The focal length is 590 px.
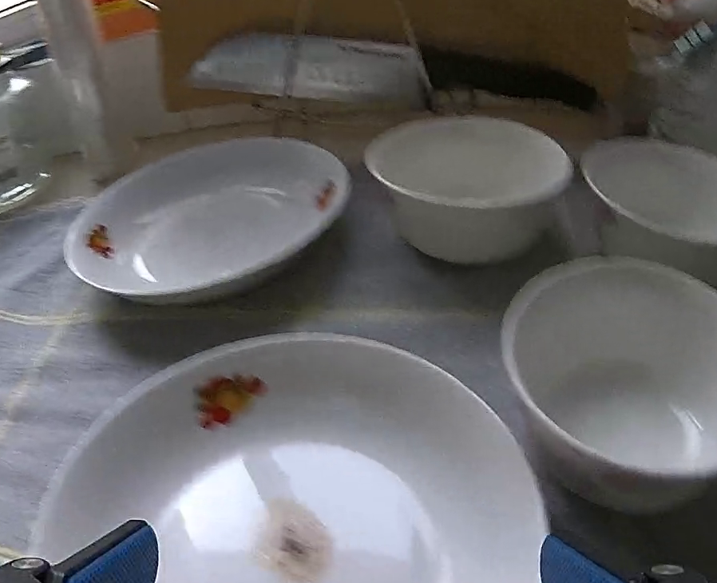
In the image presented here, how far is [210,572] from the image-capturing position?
0.196m

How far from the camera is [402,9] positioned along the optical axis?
38.4cm

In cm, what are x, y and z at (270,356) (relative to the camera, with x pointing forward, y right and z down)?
(24.8, -3.7, 2.7)

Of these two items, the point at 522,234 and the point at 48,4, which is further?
the point at 48,4

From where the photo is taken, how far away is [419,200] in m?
0.289

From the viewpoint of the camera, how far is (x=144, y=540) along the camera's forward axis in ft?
0.382

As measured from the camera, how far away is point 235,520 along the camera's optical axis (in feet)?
0.699

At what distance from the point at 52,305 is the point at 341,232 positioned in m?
0.192

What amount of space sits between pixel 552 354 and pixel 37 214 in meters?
0.423

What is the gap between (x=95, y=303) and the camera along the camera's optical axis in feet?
1.125

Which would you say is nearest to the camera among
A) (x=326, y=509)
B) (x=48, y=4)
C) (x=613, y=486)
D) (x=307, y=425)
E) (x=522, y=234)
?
(x=613, y=486)

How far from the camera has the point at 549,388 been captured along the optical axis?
0.753ft

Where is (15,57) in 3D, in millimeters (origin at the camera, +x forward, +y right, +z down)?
(494, -336, -249)

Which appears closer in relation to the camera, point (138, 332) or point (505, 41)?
point (138, 332)

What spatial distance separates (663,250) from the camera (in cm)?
26.2

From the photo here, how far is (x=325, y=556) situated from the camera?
0.197 meters

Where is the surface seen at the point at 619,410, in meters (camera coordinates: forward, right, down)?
(0.231, 0.111, 0.047)

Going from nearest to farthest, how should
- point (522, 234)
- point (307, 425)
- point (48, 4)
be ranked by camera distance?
point (307, 425) → point (522, 234) → point (48, 4)

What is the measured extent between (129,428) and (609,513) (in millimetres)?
194

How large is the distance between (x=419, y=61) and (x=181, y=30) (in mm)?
184

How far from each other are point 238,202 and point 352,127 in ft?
0.472

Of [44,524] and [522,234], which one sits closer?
[44,524]

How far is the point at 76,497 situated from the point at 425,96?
13.45 inches
